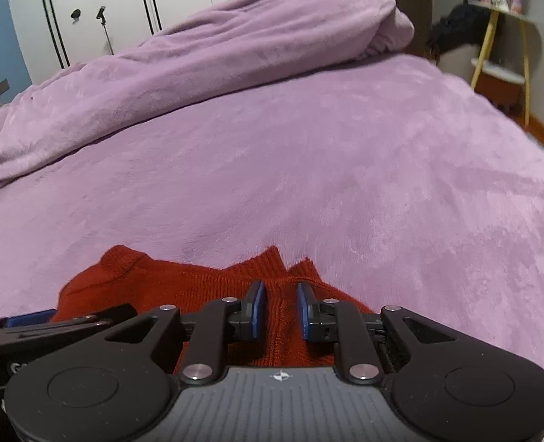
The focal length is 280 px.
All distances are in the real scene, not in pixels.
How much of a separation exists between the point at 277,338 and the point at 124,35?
2.112 meters

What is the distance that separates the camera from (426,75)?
15.67 inches

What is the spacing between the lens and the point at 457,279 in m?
0.147

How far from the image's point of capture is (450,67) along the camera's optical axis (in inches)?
57.01

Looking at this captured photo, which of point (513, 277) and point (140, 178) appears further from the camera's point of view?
point (140, 178)

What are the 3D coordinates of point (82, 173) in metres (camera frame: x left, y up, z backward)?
(0.288, 0.072, -0.353)

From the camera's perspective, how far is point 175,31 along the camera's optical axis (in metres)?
0.585

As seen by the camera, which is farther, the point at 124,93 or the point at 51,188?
the point at 124,93

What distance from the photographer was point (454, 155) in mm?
230

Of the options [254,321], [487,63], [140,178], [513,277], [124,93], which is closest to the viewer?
[254,321]

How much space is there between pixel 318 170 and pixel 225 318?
0.184 metres

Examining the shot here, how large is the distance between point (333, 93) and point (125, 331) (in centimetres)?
39.4

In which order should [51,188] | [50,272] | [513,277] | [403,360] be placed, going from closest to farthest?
[403,360] < [513,277] < [50,272] < [51,188]

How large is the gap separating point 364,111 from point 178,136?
0.246 m

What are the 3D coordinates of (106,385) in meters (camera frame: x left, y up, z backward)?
(0.036, -0.035, -0.045)

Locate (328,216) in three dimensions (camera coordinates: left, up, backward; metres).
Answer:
(-0.041, 0.003, -0.203)

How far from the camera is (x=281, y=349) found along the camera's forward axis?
0.121m

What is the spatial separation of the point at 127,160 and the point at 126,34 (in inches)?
70.67

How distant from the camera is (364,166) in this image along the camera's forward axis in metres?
0.236

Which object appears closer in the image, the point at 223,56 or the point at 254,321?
the point at 254,321

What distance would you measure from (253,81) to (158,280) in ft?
1.240

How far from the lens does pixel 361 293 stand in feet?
0.516

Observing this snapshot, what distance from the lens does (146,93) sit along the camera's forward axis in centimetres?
40.7
